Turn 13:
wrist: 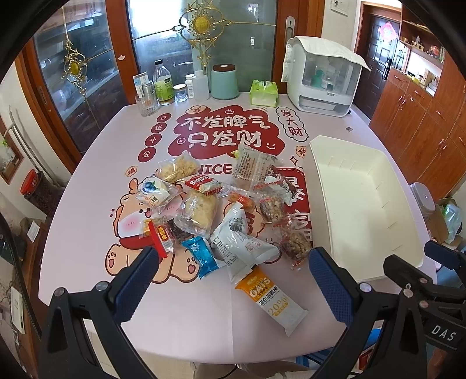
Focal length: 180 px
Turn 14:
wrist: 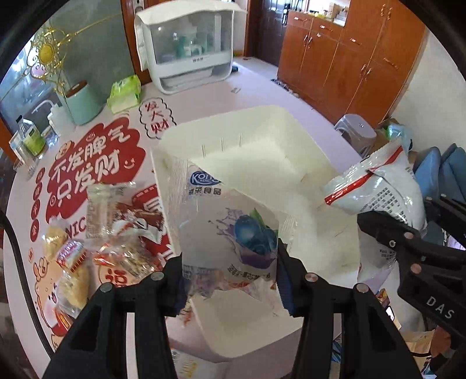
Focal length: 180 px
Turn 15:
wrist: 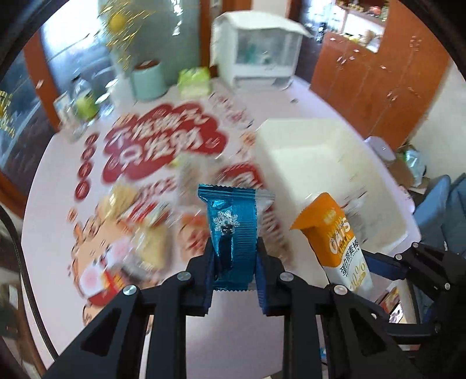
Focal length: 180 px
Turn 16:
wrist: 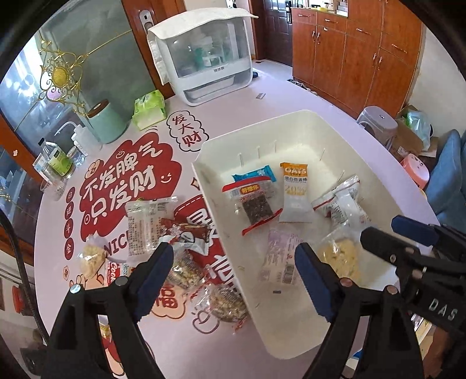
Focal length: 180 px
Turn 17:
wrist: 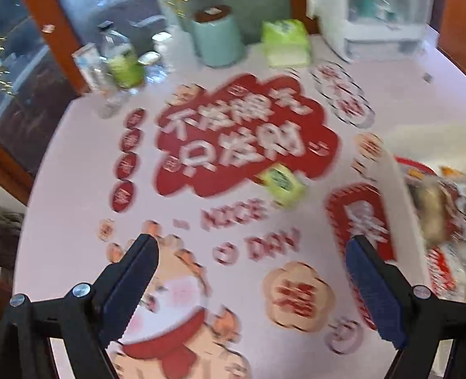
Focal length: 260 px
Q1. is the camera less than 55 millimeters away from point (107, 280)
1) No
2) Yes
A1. 1

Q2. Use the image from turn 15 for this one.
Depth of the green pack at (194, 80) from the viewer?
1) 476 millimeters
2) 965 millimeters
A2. 1

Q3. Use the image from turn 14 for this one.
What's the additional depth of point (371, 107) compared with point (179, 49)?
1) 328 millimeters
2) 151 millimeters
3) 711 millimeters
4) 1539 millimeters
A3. 3

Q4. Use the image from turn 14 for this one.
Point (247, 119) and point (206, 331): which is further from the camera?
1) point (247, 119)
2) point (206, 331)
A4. 1

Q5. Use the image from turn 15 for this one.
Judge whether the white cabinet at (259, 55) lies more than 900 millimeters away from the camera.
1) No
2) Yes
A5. 1

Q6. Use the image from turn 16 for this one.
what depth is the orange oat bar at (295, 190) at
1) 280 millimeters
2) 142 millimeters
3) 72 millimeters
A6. 1

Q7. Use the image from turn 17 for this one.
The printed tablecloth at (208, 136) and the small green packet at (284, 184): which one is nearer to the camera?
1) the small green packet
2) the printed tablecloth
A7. 1

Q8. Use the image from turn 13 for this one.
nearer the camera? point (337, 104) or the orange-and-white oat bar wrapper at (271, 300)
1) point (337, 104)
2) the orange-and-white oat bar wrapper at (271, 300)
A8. 2

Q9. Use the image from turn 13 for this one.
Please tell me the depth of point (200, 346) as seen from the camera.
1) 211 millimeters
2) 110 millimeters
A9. 1

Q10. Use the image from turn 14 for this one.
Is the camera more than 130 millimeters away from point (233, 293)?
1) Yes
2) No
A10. 1

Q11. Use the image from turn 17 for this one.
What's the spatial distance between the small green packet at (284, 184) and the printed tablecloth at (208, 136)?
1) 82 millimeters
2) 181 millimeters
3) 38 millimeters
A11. 2

